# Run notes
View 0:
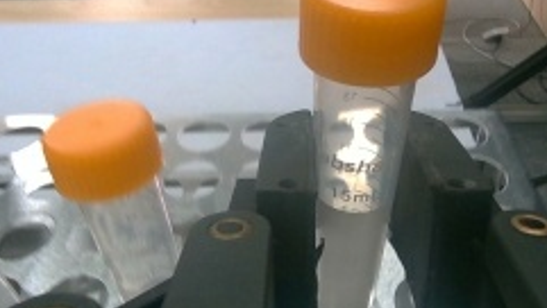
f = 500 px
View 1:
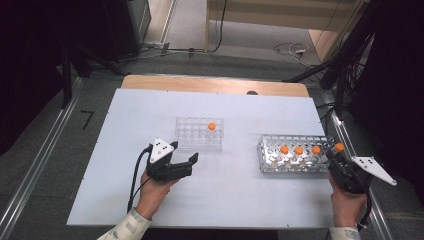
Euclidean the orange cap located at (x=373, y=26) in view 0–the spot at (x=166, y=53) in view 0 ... 13.7 in.
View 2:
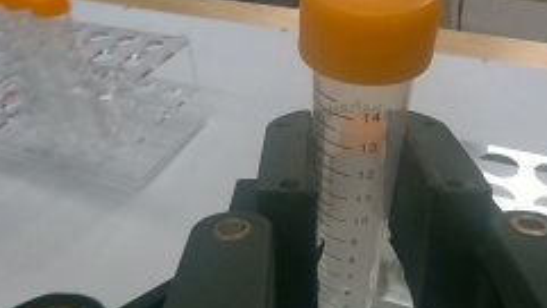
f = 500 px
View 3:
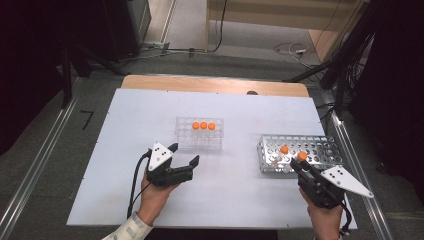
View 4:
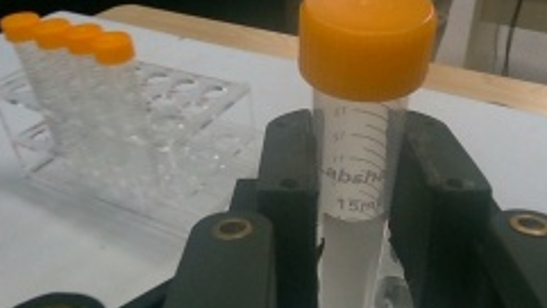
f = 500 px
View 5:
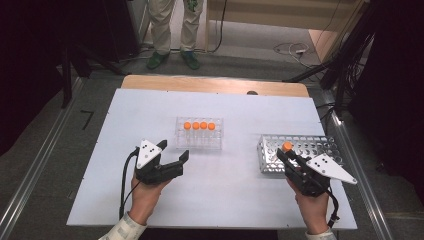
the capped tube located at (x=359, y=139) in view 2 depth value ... 3.1 in.
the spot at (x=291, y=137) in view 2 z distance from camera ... 3.6 in.
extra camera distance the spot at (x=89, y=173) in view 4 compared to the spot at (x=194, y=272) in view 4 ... 10.9 in.
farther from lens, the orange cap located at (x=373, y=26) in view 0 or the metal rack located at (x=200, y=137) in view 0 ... The metal rack.
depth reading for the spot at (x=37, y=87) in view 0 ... 14.2 in.
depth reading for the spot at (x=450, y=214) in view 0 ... 2.9 in.
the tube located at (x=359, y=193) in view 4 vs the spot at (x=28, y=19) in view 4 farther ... The spot at (x=28, y=19) in view 4.
